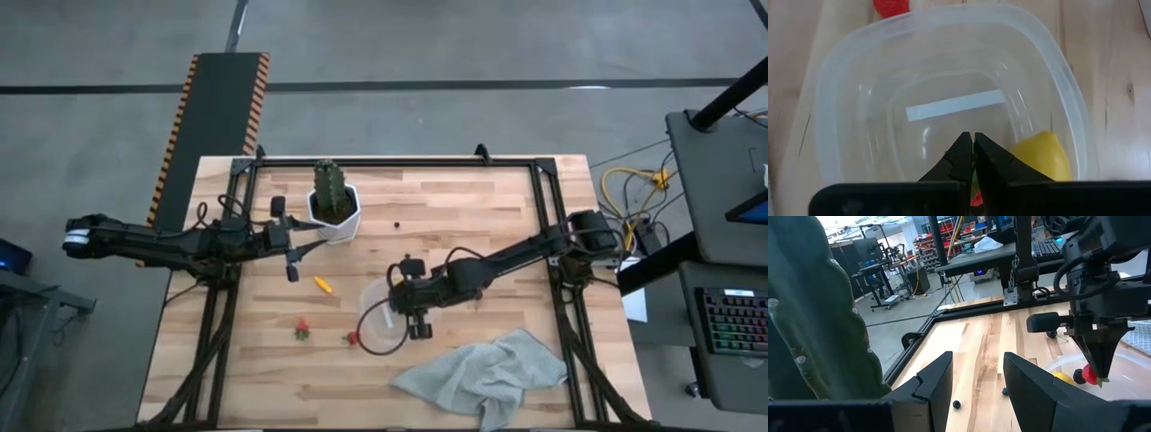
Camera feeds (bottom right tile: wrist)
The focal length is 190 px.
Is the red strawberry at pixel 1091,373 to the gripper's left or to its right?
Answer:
right
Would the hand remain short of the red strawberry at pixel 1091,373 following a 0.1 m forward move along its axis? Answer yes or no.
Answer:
yes
